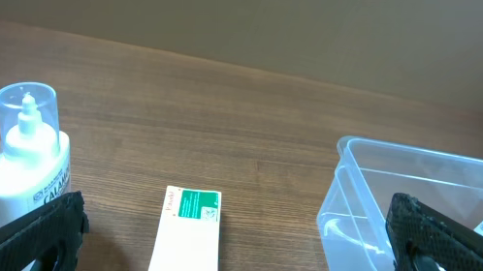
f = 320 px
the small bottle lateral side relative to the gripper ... Left
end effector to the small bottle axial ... 7.5cm
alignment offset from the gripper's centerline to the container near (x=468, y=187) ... Right 23.5cm, down 15.0cm
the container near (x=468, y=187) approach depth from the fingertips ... 17.6cm
